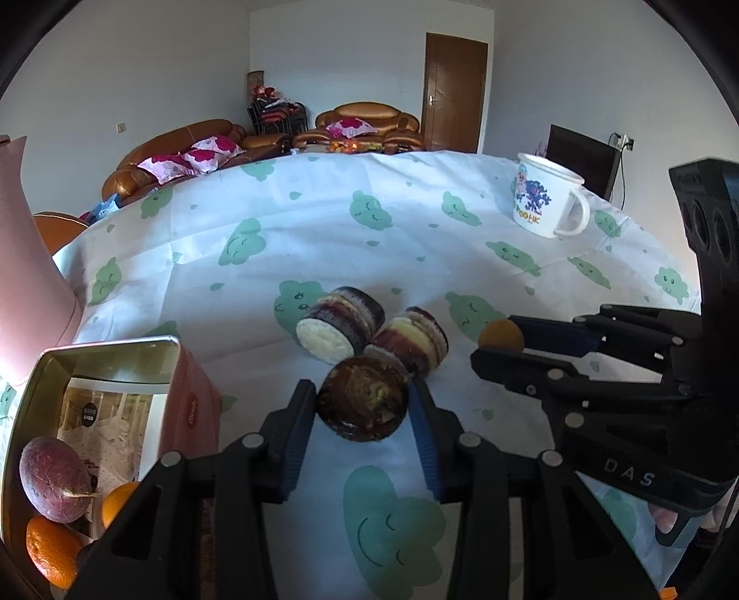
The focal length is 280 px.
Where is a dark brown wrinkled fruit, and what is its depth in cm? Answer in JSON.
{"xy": [363, 404], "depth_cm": 10.9}
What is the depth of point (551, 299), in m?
0.214
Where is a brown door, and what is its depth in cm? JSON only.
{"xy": [455, 93], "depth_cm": 289.1}
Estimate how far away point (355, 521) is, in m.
0.101
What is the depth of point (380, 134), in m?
2.878
